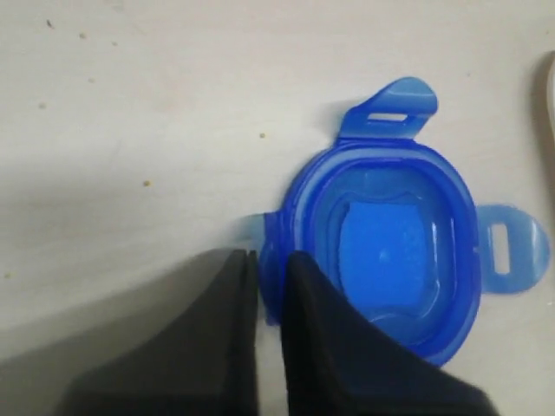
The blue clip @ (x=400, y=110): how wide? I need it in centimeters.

2.9 centimeters

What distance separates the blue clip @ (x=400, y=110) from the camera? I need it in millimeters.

144 millimeters

